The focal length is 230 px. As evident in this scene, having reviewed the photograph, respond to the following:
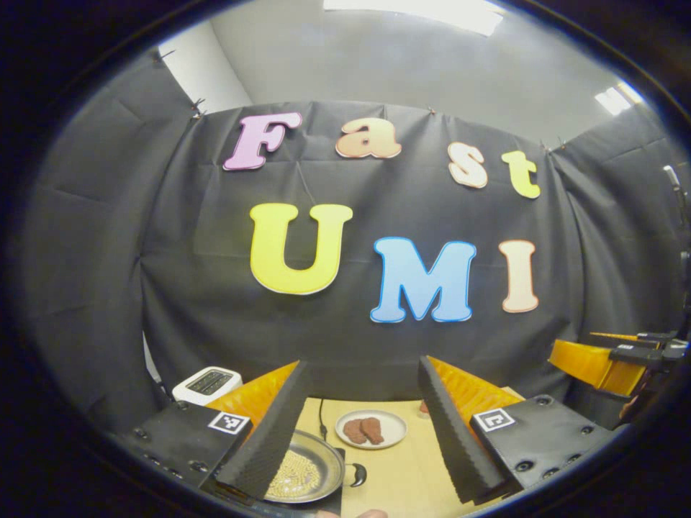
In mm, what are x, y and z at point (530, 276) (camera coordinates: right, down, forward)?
(749, 79, 713)

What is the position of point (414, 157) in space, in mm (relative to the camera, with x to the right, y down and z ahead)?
(254, -436, 765)

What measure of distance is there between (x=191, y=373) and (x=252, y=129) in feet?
3.95

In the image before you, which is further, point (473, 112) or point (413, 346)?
point (473, 112)

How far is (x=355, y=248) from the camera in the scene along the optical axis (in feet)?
2.43

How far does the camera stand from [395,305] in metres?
0.73

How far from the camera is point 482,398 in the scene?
0.248ft

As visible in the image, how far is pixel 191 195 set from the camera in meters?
0.74

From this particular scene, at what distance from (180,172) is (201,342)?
80.5 centimetres

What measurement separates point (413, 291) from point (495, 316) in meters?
0.36

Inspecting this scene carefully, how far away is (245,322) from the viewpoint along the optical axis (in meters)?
0.72

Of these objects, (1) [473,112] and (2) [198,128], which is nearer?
(2) [198,128]

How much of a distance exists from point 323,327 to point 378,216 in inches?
18.07

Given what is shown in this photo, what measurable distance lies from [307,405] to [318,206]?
2.578 feet

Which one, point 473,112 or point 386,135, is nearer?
point 386,135

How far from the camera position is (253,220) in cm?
73.5

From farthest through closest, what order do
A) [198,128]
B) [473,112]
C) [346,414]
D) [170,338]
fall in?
[473,112], [198,128], [170,338], [346,414]

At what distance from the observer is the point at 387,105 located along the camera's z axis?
0.81 meters

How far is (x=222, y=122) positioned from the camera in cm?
79.0

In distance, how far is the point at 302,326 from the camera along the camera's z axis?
72.4cm

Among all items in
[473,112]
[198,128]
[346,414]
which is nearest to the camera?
[346,414]

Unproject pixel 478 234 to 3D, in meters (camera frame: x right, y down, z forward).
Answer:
(0.493, -0.105, 0.751)

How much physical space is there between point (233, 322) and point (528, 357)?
120.8 centimetres
